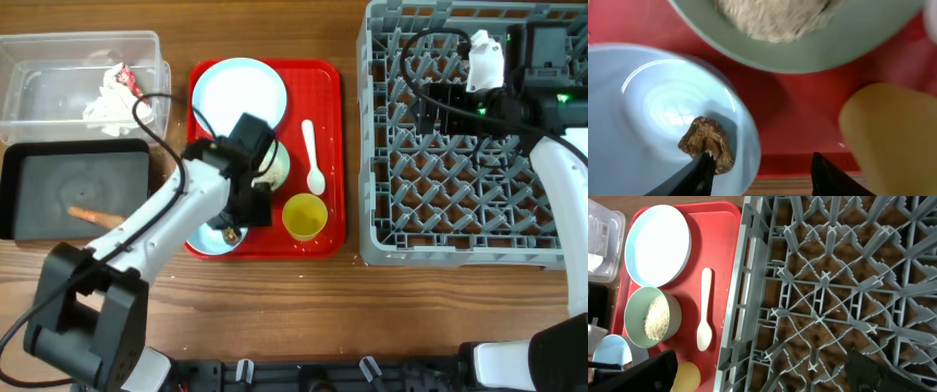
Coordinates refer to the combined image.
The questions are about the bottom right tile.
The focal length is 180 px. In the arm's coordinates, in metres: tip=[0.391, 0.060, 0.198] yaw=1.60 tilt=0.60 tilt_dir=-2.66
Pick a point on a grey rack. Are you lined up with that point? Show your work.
Grey rack: pixel (834, 278)
Going straight down, the gripper lands at: (796, 328)
Gap right in the picture ≈ 0.058 m
Gap up in the picture ≈ 0.078 m
Picture right, in the arm's axes = (cos(yaw), sin(yaw)) = (cos(1.60), sin(1.60)) = (-0.029, 1.000)
Picture up, in the arm's axes = (-sin(yaw), cos(yaw)) = (-1.000, -0.029)
Move = gap right * picture right + gap up * picture up = 0.058 * (-0.029, 1.000) + 0.078 * (-1.000, -0.029) = (-0.080, 0.056) m
Goal = tip + move = (0.391, 0.060) + (-0.080, 0.056) = (0.311, 0.116) m
Distance to move = sqrt((-0.080)^2 + 0.056^2) = 0.098 m
Lined up (within 0.02 m)? 0.098 >= 0.02, so no
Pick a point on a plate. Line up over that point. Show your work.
Plate: pixel (657, 244)
Going straight down, the gripper lands at: (796, 328)
Gap right in the picture ≈ -0.312 m
Gap up in the picture ≈ 0.176 m
Picture right, in the arm's axes = (cos(yaw), sin(yaw)) = (cos(1.60), sin(1.60)) = (-0.029, 1.000)
Picture up, in the arm's axes = (-sin(yaw), cos(yaw)) = (-1.000, -0.029)
Move = gap right * picture right + gap up * picture up = -0.312 * (-0.029, 1.000) + 0.176 * (-1.000, -0.029) = (-0.167, -0.317) m
Goal = tip + move = (0.391, 0.060) + (-0.167, -0.317) = (0.224, -0.257) m
Distance to move = sqrt((-0.167)^2 + (-0.317)^2) = 0.358 m
Lined up before moving (within 0.02 m)? 0.358 >= 0.02, so no
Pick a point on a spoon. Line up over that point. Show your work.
Spoon: pixel (704, 316)
Going straight down, the gripper lands at: (796, 328)
Gap right in the picture ≈ -0.175 m
Gap up in the picture ≈ 0.017 m
Picture right, in the arm's axes = (cos(yaw), sin(yaw)) = (cos(1.60), sin(1.60)) = (-0.029, 1.000)
Picture up, in the arm's axes = (-sin(yaw), cos(yaw)) = (-1.000, -0.029)
Move = gap right * picture right + gap up * picture up = -0.175 * (-0.029, 1.000) + 0.017 * (-1.000, -0.029) = (-0.012, -0.175) m
Goal = tip + move = (0.391, 0.060) + (-0.012, -0.175) = (0.379, -0.115) m
Distance to move = sqrt((-0.012)^2 + (-0.175)^2) = 0.175 m
Lined up before moving (within 0.02 m)? 0.175 >= 0.02, so no
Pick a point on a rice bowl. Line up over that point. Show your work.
Rice bowl: pixel (647, 318)
Going straight down, the gripper lands at: (796, 328)
Gap right in the picture ≈ -0.317 m
Gap up in the picture ≈ 0.008 m
Picture right, in the arm's axes = (cos(yaw), sin(yaw)) = (cos(1.60), sin(1.60)) = (-0.029, 1.000)
Picture up, in the arm's axes = (-sin(yaw), cos(yaw)) = (-1.000, -0.029)
Move = gap right * picture right + gap up * picture up = -0.317 * (-0.029, 1.000) + 0.008 * (-1.000, -0.029) = (0.001, -0.317) m
Goal = tip + move = (0.391, 0.060) + (0.001, -0.317) = (0.392, -0.257) m
Distance to move = sqrt(0.001^2 + (-0.317)^2) = 0.317 m
Lined up before moving (within 0.02 m)? 0.317 >= 0.02, so no
